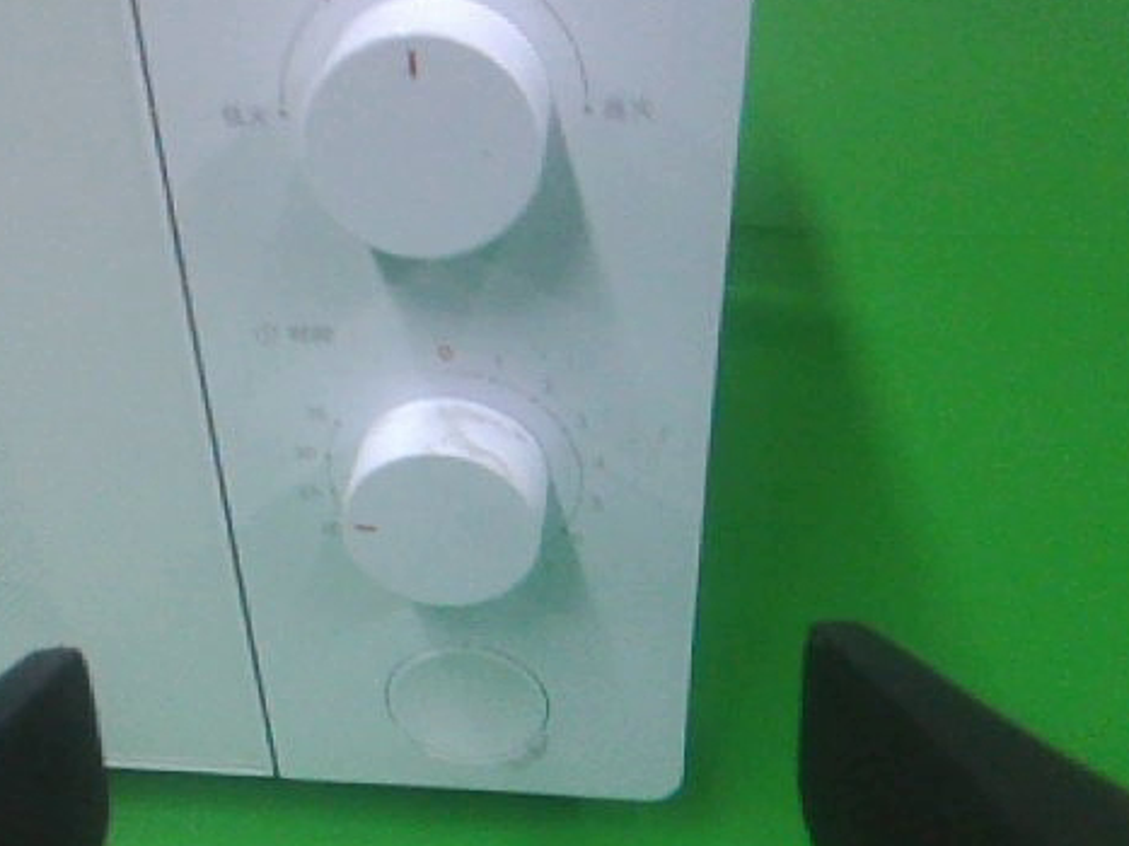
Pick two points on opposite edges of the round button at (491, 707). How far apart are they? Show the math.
Physical span: about 3.5 cm
Endpoints: (388, 707), (547, 707)
Span in the image = 547 - 388 = 159 px
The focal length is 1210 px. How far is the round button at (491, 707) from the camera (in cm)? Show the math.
Distance = focal length * physical span / span in the image = 1210 * 3.5 / 159 = 26.6 cm
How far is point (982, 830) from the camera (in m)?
0.089
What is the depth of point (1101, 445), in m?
0.394
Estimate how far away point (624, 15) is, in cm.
17.9
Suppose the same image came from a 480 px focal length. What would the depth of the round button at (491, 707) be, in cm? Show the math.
Distance = focal length * physical span / span in the image = 480 * 3.5 / 159 = 10.6 cm
